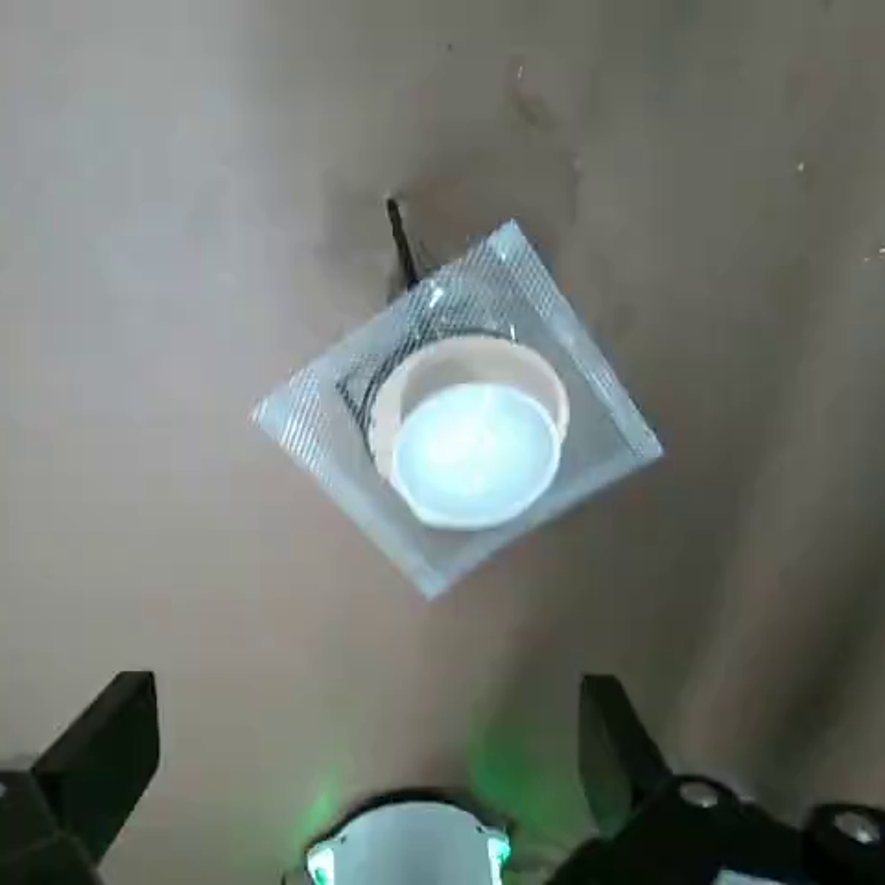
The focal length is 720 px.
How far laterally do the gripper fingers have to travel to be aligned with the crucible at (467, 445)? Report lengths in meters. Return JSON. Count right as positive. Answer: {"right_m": 0.027}
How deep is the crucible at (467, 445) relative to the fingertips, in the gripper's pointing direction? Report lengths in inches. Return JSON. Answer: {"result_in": 4.6}
